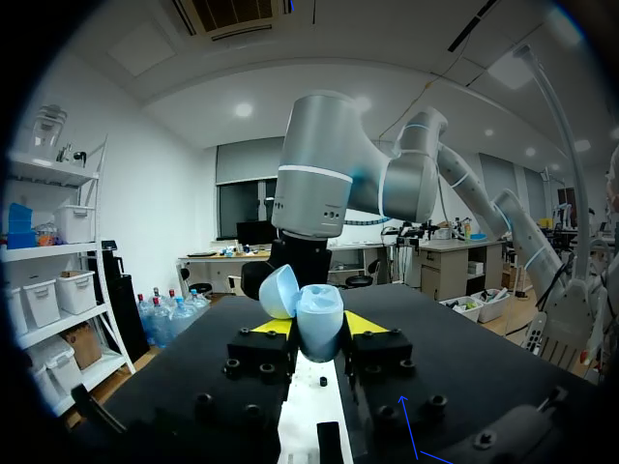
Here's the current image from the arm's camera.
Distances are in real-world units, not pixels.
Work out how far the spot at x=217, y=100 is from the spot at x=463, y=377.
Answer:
2.6 meters
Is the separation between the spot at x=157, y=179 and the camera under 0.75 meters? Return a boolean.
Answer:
False
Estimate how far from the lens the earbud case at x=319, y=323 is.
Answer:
0.1 meters
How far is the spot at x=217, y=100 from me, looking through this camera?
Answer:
1.6 meters
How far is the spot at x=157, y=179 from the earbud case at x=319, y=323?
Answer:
2.7 meters
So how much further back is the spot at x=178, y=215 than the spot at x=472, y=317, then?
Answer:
1.1 meters
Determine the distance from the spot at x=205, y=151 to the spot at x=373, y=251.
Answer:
3.2 meters
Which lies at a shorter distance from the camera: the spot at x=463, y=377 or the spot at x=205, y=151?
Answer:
The spot at x=463, y=377
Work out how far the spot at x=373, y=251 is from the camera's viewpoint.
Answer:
2.7 meters
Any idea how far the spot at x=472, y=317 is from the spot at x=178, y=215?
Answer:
3.5 meters
